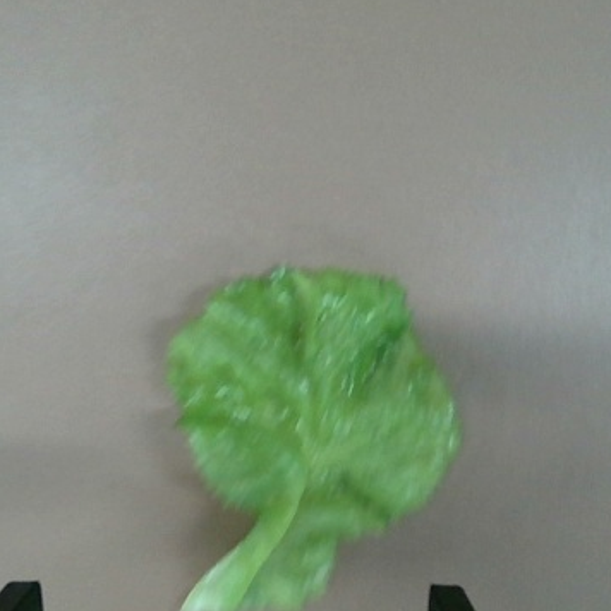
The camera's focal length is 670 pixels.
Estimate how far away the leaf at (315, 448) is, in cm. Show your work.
Real size ~ 14.4 cm
Endpoints: (307, 272), (323, 591)
Apparent size = sqrt((323 - 307)**2 + (591 - 272)**2) = 319 px
Depth = focal length * real size / apparent size = 670 * 14.4 / 319 = 30.2 cm
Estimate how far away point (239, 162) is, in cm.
27.7
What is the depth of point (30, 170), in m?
0.269
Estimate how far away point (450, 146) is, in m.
0.284
